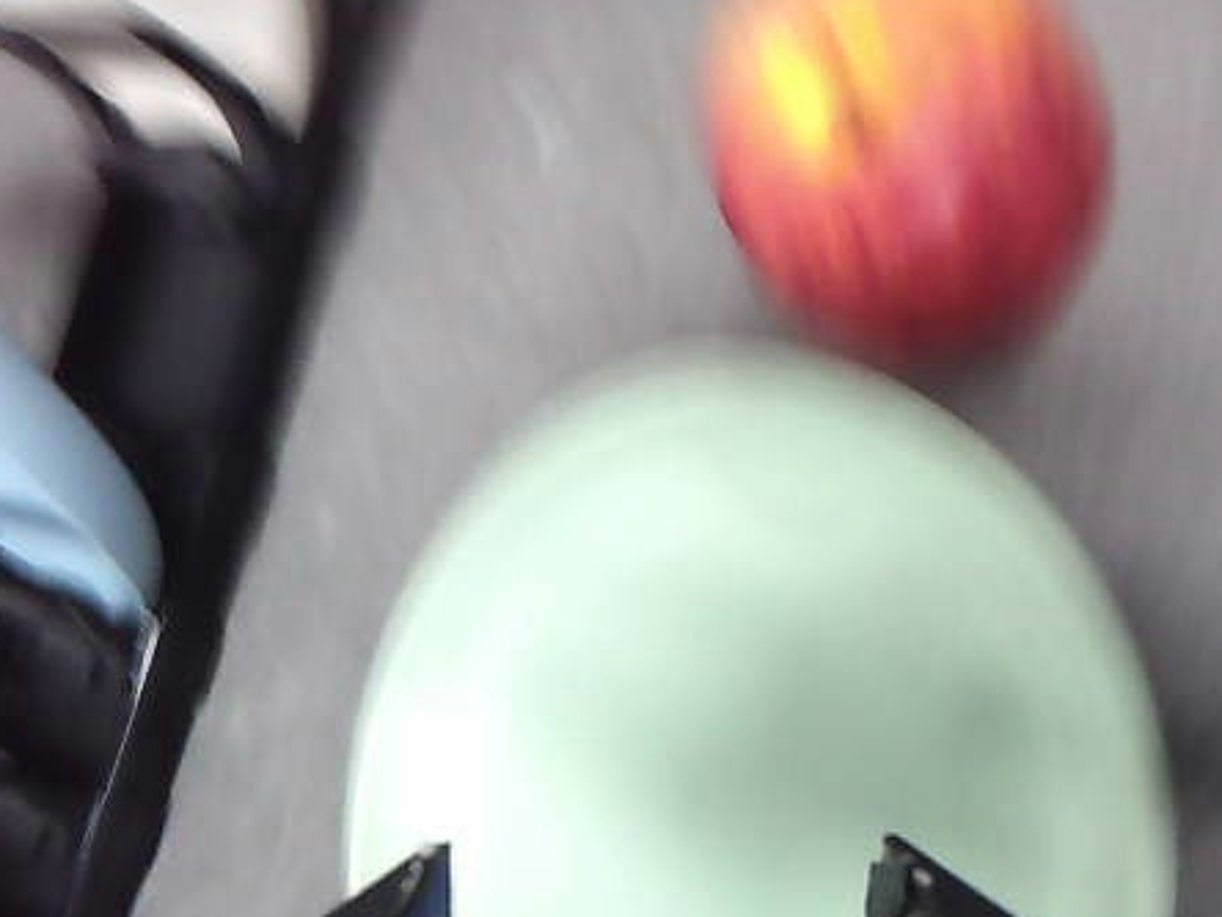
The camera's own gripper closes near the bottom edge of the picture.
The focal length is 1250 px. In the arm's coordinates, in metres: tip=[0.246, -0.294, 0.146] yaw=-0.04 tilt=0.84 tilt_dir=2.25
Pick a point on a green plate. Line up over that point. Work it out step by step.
Green plate: at (749, 620)
Going straight down, the gripper lands at: (1087, 905)
Error right in the picture ≈ -0.072 m
Error up in the picture ≈ 0.066 m
Picture right, in the arm's axes = (cos(yaw), sin(yaw)) = (cos(-0.04), sin(-0.04)) = (0.999, -0.040)
Picture up, in the arm's axes = (-sin(yaw), cos(yaw)) = (0.040, 0.999)
Move = error right × picture right + error up × picture up = -0.072 × (0.999, -0.040) + 0.066 × (0.040, 0.999) = (-0.069, 0.069) m
Target = tip + move = (0.246, -0.294) + (-0.069, 0.069) = (0.177, -0.225) m
Distance to move = √((-0.069)² + 0.069²) = 0.098 m
Already lined up (within 0.02 m)? 0.098 ≥ 0.02, so no
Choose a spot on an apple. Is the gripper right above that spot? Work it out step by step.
Apple: at (904, 117)
Going straight down, the gripper lands at: (1087, 905)
Error right in the picture ≈ 0.004 m
Error up in the picture ≈ 0.128 m
Picture right, in the arm's axes = (cos(yaw), sin(yaw)) = (cos(-0.04), sin(-0.04)) = (0.999, -0.040)
Picture up, in the arm's axes = (-sin(yaw), cos(yaw)) = (0.040, 0.999)
Move = error right × picture right + error up × picture up = 0.004 × (0.999, -0.040) + 0.128 × (0.040, 0.999) = (0.009, 0.128) m
Target = tip + move = (0.246, -0.294) + (0.009, 0.128) = (0.255, -0.166) m
Distance to move = √(0.009² + 0.128²) = 0.128 m
Lined up (within 0.02 m)? 0.128 ≥ 0.02, so no
